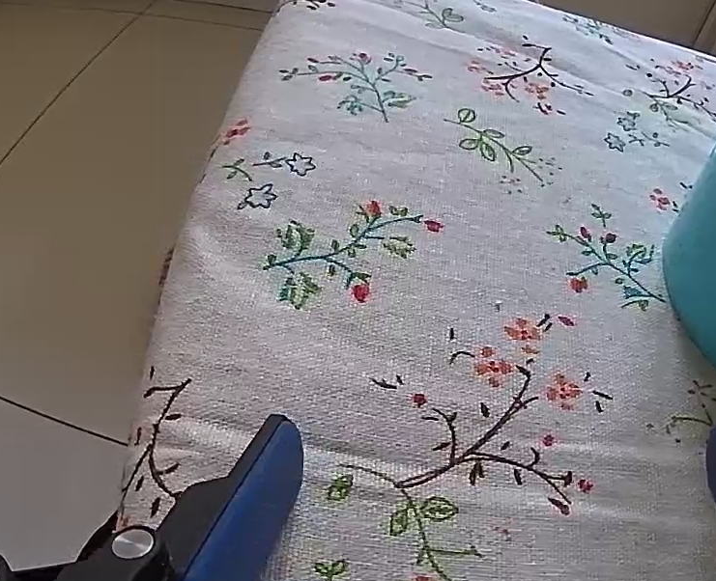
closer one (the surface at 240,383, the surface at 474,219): the surface at 240,383
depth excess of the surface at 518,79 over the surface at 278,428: 0.115m
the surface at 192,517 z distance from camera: 0.090m
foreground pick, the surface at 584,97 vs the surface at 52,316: the surface at 584,97
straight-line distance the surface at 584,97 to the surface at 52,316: 0.611m
